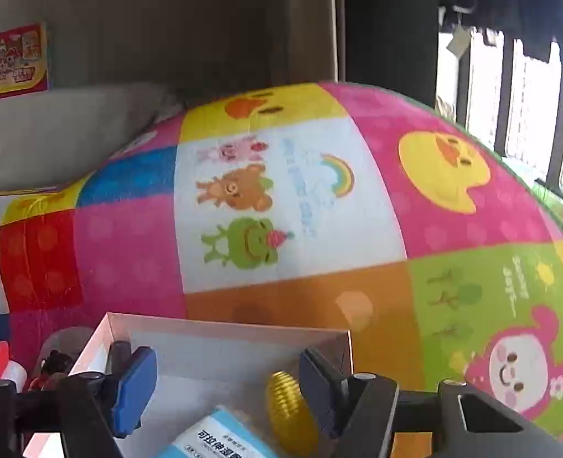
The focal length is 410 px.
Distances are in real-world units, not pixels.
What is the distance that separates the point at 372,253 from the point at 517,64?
293.9cm

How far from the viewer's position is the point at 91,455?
0.181 ft

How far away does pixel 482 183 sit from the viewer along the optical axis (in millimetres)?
410

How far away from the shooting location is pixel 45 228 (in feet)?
1.175

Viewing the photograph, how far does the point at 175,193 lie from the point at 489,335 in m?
0.319

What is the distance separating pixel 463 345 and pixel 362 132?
24.4 centimetres

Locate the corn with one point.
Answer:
(290, 411)

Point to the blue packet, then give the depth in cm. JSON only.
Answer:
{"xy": [221, 444], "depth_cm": 23.1}

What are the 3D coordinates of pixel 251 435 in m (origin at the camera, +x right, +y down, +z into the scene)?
(-0.017, 0.136, 0.248)

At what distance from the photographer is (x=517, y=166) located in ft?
7.855

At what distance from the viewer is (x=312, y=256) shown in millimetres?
358

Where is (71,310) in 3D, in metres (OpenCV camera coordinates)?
(-0.201, 0.078, 0.355)

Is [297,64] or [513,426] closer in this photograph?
[513,426]

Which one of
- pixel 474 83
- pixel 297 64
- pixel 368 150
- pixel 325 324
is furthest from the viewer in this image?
pixel 474 83

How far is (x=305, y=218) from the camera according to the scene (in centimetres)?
36.9

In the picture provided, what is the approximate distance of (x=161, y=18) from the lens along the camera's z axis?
3.284ft

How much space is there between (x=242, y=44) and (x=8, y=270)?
886 millimetres

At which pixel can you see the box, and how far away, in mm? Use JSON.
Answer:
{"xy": [211, 355], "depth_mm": 316}

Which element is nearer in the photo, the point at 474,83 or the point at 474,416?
the point at 474,416

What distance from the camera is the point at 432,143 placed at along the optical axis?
44.0 centimetres
